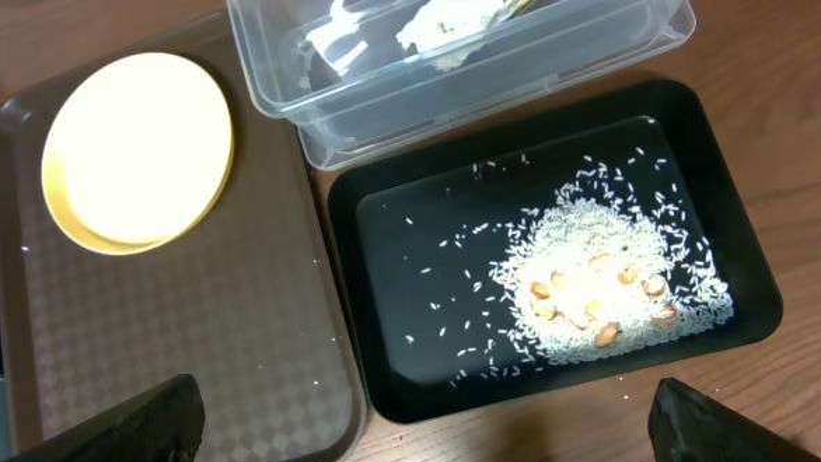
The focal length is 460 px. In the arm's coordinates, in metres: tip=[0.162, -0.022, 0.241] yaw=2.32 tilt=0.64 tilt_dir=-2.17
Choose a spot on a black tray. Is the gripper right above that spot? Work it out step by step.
Black tray: at (397, 378)
Going straight down, the gripper lands at: (476, 361)
Offset right in the picture ≈ -0.059 m
Offset up in the picture ≈ -0.013 m
Picture right, in the arm's axes = (cos(yaw), sin(yaw)) = (cos(2.32), sin(2.32)) = (-0.681, 0.732)
Picture up, in the arm's axes = (-sin(yaw), cos(yaw)) = (-0.732, -0.681)
Move = offset right × picture right + offset up × picture up = -0.059 × (-0.681, 0.732) + (-0.013) × (-0.732, -0.681) = (0.050, -0.034) m
New position = tip + move = (0.162, -0.022) + (0.050, -0.034) = (0.212, -0.056) m
Length of the move = √(0.050² + (-0.034)²) = 0.060 m
Lined up (within 0.02 m)? 0.060 ≥ 0.02, so no
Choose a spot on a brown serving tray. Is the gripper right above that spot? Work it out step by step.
Brown serving tray: at (188, 336)
Going straight down, the gripper lands at: (476, 361)
Offset right in the picture ≈ -0.236 m
Offset up in the picture ≈ 0.016 m
Picture right, in the arm's axes = (cos(yaw), sin(yaw)) = (cos(2.32), sin(2.32)) = (-0.681, 0.732)
Picture up, in the arm's axes = (-sin(yaw), cos(yaw)) = (-0.732, -0.681)
Move = offset right × picture right + offset up × picture up = -0.236 × (-0.681, 0.732) + 0.016 × (-0.732, -0.681) = (0.149, -0.184) m
New position = tip + move = (0.162, -0.022) + (0.149, -0.184) = (0.311, -0.206) m
Length of the move = √(0.149² + (-0.184)²) = 0.237 m
Lined up (within 0.02 m)? 0.237 ≥ 0.02, so no
